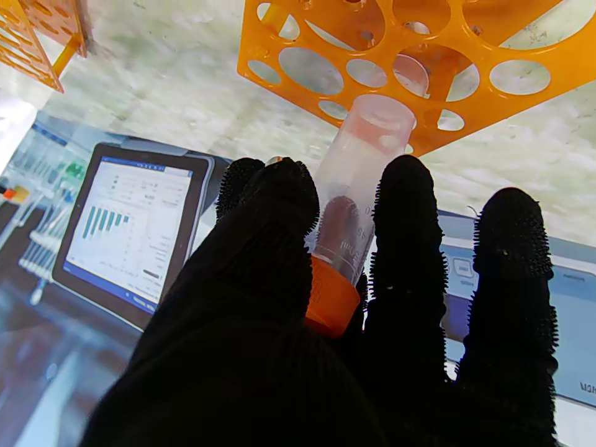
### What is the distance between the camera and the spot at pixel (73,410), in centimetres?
67.2 centimetres.

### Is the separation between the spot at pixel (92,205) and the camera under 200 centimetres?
Yes.

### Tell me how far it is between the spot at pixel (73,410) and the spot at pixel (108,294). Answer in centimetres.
22.2 centimetres.

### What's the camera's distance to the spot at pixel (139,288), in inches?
28.5 inches.

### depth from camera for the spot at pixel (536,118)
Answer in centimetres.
19.0 centimetres.

